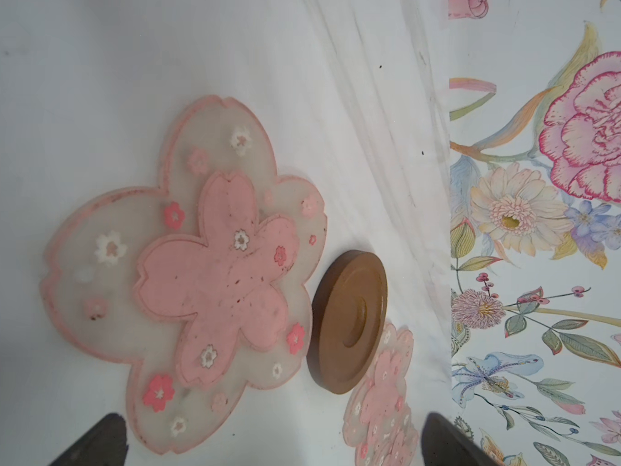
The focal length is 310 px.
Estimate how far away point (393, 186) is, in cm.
28.8
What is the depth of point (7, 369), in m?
0.10
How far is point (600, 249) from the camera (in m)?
0.41
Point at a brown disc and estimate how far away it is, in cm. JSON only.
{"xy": [349, 324], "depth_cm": 24.7}
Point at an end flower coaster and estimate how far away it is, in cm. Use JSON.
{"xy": [201, 281], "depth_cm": 14.4}
